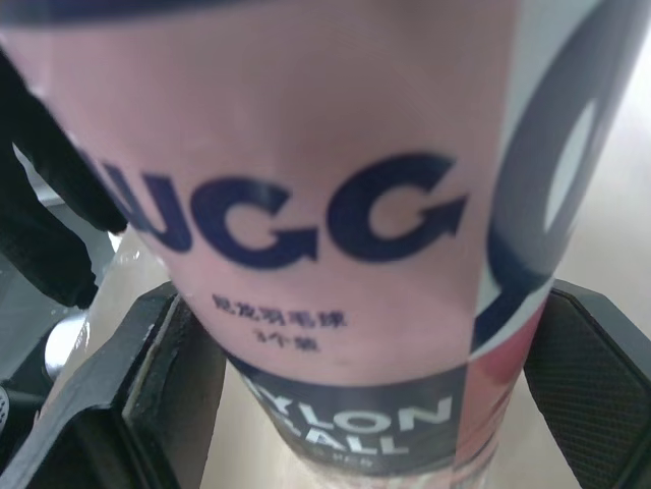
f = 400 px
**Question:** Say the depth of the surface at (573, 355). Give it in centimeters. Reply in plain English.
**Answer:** It's 6.8 centimetres away.

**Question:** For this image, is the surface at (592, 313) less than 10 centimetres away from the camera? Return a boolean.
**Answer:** True

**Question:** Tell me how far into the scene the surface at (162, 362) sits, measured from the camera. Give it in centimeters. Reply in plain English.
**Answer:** Approximately 6.0 centimetres.

